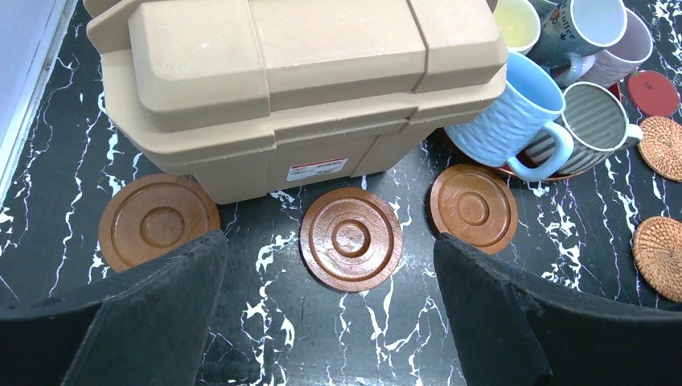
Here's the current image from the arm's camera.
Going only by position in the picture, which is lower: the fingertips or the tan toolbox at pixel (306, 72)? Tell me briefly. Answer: In the picture, the fingertips appear lower than the tan toolbox at pixel (306, 72).
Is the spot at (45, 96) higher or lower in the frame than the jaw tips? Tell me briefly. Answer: In the frame, the spot at (45, 96) appears higher than the jaw tips.
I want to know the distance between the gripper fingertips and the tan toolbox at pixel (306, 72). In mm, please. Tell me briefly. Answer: About 85 millimeters from the tan toolbox at pixel (306, 72).
